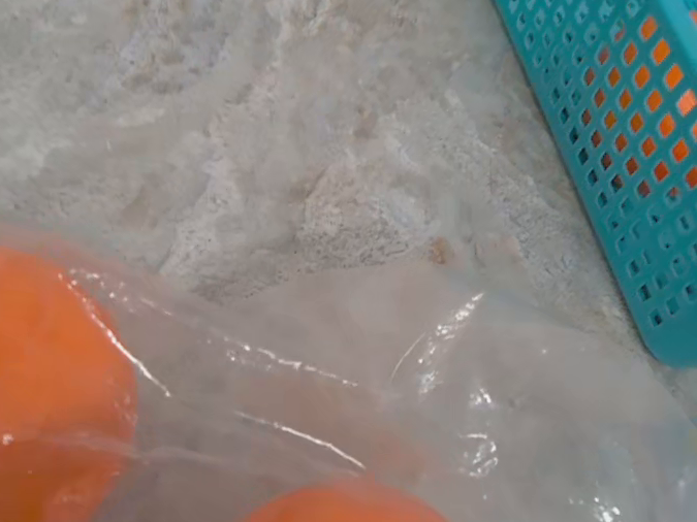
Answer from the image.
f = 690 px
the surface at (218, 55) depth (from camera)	280 mm.
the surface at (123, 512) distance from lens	192 mm.
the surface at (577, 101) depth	294 mm.
